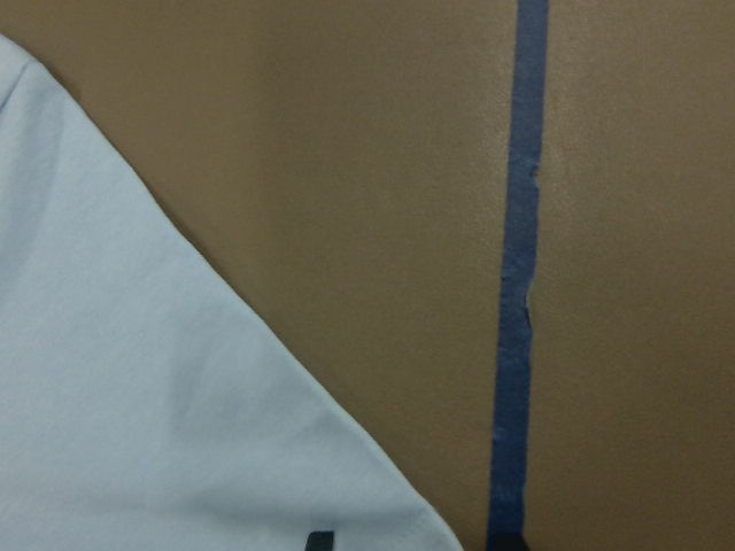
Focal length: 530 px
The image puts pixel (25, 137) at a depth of 7.4 inches.
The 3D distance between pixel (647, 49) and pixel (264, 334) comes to 5.9 inches.
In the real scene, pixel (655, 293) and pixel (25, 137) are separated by 8.4 inches, point to point.
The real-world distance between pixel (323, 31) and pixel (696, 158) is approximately 5.0 inches.
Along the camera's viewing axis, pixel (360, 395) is 6.3 inches out.
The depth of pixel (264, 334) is 6.6 inches.
